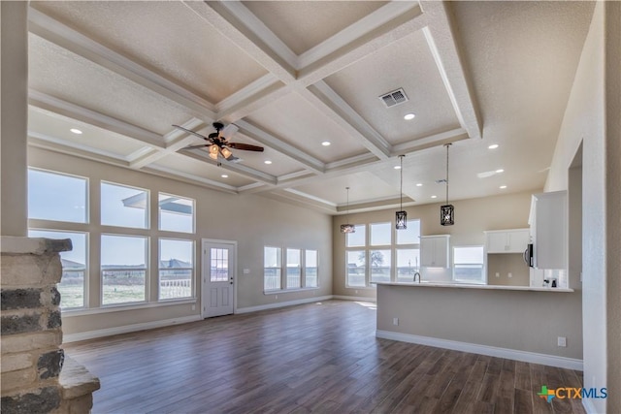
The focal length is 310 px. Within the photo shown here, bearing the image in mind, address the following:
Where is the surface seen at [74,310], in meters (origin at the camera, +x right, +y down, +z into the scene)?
(-4.08, 1.79, 5.37)

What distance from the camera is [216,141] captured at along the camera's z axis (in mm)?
4199

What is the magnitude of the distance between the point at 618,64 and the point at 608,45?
0.16 m

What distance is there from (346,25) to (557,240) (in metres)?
3.75

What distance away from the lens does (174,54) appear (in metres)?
3.08

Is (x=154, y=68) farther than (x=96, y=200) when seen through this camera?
No

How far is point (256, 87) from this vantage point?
11.7 ft

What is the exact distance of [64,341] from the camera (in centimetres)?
514

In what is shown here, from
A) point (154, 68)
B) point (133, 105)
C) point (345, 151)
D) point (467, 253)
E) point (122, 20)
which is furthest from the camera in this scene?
point (467, 253)

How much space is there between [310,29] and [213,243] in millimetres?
6196

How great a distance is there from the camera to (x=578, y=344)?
4.05 metres

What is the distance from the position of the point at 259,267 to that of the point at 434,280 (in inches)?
205

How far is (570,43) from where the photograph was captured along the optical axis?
277 cm

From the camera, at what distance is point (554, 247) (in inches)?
159

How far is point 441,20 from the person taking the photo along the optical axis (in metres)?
2.43

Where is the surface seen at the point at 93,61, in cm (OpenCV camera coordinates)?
(-210, -141, 301)

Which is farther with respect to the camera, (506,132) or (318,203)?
(318,203)

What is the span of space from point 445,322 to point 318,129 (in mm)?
3687

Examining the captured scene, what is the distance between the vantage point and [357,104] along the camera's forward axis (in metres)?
3.96

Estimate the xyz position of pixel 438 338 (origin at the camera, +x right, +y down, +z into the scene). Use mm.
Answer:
(2068, 2139, 5047)

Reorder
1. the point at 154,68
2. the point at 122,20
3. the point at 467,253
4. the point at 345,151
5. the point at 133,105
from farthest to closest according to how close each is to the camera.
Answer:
1. the point at 467,253
2. the point at 345,151
3. the point at 133,105
4. the point at 154,68
5. the point at 122,20

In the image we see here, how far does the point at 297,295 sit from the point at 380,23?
8761mm
